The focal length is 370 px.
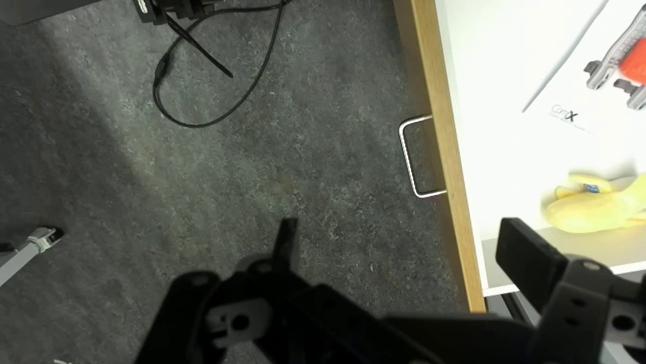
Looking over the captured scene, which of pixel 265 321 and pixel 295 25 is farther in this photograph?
pixel 295 25

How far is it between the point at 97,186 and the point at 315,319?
1.714 meters

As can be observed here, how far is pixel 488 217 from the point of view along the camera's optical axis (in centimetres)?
50.3

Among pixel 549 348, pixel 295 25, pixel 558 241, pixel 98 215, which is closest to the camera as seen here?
pixel 549 348

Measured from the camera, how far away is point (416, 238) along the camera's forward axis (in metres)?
1.480

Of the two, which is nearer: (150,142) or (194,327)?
(194,327)

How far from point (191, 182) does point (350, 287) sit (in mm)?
822

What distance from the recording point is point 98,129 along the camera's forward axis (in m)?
1.384

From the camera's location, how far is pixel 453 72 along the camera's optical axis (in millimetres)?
327

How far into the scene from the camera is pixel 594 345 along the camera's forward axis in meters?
0.078

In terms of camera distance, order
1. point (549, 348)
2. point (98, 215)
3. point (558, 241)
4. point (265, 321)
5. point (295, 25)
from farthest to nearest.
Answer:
point (98, 215) > point (295, 25) > point (558, 241) > point (265, 321) > point (549, 348)

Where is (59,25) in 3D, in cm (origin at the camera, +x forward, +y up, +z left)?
(120.2, 51.1, 86.0)

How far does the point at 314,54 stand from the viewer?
1171 millimetres

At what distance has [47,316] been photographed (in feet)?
6.460

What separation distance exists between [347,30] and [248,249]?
99.2cm

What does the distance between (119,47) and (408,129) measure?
99.6 cm

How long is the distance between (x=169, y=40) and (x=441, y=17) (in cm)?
112.1

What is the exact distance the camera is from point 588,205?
1.451ft

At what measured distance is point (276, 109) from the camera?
127.7cm

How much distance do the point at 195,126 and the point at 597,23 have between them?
1218mm

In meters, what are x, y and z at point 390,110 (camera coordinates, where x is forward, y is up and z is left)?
(1.235, 0.241, -0.220)

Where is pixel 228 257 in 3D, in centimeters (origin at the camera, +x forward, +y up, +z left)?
(166.3, -33.4, 43.2)

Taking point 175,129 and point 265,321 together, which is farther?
point 175,129
